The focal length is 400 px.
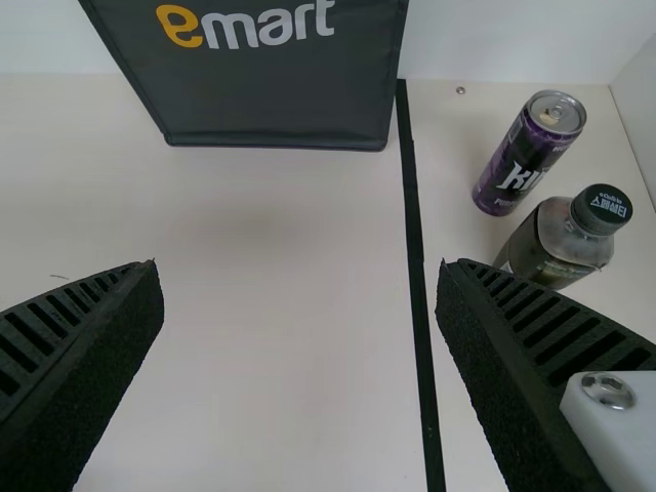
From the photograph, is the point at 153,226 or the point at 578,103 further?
the point at 153,226

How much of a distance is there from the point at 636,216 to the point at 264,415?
0.508 m

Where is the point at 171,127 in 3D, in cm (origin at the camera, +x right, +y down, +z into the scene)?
(-19.7, -14.8, 50.3)

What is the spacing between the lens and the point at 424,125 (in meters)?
0.558

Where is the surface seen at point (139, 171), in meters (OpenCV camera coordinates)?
(-0.245, -0.096, 0.518)

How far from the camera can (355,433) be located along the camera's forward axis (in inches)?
15.49

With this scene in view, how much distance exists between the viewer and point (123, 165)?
522mm

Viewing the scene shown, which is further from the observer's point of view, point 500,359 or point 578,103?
point 578,103

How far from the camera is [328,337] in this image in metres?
0.432

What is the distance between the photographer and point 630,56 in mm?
556

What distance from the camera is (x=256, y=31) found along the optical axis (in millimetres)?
350

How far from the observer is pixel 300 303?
44.7cm

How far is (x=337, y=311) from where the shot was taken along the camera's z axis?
0.445 metres

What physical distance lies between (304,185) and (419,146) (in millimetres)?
166

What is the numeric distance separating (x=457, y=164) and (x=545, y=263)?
0.212 meters

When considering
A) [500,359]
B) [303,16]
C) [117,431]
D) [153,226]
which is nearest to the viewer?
[500,359]

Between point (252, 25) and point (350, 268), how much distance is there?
0.264 m
